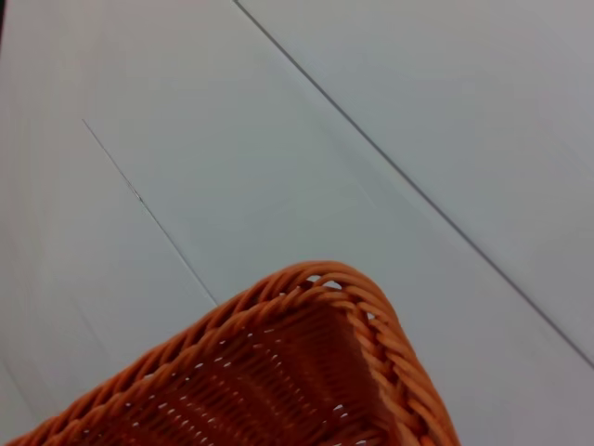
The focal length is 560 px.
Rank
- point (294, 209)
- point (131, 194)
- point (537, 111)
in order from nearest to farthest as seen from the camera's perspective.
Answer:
1. point (537, 111)
2. point (294, 209)
3. point (131, 194)

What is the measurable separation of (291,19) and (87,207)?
13.48 inches

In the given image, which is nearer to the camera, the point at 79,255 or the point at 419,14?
the point at 419,14

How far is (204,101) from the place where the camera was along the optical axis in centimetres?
53.9

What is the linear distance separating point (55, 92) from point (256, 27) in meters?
0.325

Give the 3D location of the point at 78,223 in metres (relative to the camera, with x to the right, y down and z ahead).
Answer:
(-0.268, -0.001, 0.676)

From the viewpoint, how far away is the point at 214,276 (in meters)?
0.544

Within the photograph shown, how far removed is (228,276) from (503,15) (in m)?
0.318

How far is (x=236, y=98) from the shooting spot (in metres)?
0.515

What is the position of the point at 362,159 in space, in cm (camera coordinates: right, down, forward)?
(4.6, -5.1, 44.1)

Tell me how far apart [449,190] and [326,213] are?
10.6 centimetres

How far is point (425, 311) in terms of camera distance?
0.419 meters

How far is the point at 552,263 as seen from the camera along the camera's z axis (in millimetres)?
371

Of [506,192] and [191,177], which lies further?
[191,177]

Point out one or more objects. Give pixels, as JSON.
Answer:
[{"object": "orange basket", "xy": [306, 373]}]

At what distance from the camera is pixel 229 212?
0.527 meters

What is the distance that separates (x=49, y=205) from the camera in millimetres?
711

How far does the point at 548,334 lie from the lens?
375 millimetres
